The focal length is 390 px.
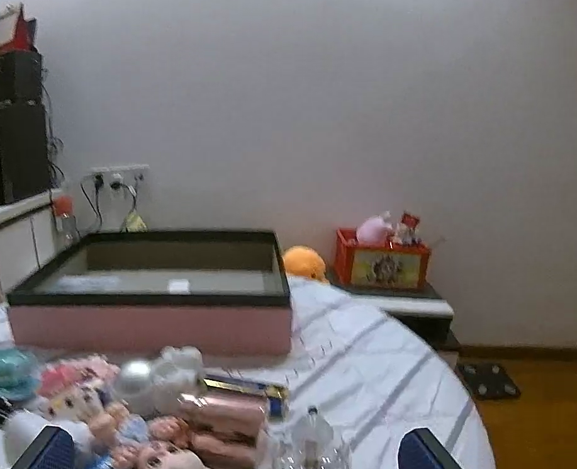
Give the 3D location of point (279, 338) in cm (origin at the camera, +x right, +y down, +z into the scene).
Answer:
(-0.7, 9.1, 33.3)

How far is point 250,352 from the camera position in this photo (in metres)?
0.333

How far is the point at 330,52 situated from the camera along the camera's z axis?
4.478ft

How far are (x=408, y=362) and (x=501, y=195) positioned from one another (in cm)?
148.0

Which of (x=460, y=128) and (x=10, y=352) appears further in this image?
(x=460, y=128)

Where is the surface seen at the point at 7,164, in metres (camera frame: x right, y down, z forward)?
(-0.940, -0.300, 1.079)

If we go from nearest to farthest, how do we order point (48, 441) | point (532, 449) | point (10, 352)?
point (48, 441)
point (10, 352)
point (532, 449)

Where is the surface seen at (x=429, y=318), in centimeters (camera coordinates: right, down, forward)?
(47.6, 25.7, 121.9)

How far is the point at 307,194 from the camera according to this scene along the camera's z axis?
4.883ft

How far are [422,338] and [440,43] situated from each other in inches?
45.45

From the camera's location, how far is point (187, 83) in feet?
4.473

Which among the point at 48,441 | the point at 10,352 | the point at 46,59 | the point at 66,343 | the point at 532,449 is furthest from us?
the point at 46,59

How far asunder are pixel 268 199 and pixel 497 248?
1.032 meters

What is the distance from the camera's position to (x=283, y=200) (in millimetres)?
1490

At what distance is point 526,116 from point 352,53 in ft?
2.668

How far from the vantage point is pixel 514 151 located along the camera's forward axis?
1.480m

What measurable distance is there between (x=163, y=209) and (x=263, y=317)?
124.9cm

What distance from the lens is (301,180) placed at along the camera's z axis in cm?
147.6

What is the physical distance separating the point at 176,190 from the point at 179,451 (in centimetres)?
136.0

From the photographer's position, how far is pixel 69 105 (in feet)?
4.415

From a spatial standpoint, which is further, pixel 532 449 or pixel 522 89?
pixel 522 89

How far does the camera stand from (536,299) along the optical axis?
1.646 m
